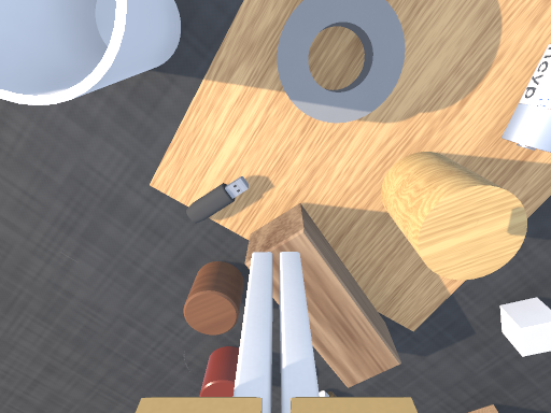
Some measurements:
The cylinder at (x=453, y=215) has a depth from the camera of 15 cm.
Comparing the cup at (x=78, y=42) and point (x=55, y=130), the more distant object is point (x=55, y=130).
Looking through the camera, point (x=521, y=394) is about 28 cm away.
The depth of the cube at (x=527, y=326) is 22 cm.
Measured from the camera, the plug at (x=216, y=200) is 21 cm away.
In this image, the depth of the block at (x=329, y=299) is roughly 20 cm.
